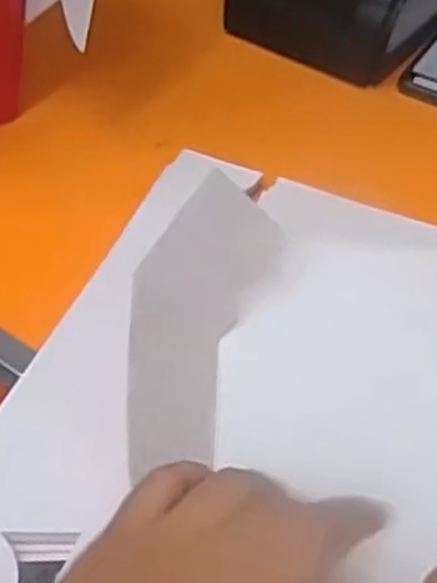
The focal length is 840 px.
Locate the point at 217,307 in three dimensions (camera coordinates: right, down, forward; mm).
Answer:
(-1, 8, 404)

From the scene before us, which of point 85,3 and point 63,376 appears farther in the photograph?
point 85,3

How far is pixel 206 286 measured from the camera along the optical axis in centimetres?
40.0

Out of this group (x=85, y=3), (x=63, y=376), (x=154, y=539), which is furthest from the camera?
(x=85, y=3)

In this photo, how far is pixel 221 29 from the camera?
629mm

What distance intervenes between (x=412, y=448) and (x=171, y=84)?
0.292m

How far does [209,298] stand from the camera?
0.401 meters

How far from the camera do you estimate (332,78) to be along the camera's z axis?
591 mm

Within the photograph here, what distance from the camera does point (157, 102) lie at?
0.557 meters

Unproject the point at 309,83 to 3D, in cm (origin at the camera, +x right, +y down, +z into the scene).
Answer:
(6.2, -14.4, 58.6)

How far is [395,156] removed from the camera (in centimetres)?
54.0

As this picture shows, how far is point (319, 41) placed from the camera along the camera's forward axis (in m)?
0.587

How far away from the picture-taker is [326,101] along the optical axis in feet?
1.876

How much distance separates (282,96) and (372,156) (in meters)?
0.079

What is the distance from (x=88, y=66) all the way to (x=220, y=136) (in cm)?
11.5

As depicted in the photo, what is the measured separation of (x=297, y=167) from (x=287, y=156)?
1.1 centimetres

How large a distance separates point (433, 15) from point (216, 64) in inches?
6.42

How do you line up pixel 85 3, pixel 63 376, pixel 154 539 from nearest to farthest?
1. pixel 154 539
2. pixel 63 376
3. pixel 85 3

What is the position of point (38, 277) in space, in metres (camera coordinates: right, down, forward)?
(-0.105, -0.008, 0.482)

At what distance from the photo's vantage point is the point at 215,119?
0.551m

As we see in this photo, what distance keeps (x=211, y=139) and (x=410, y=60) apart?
0.543 ft

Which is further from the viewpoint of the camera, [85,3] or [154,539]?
[85,3]
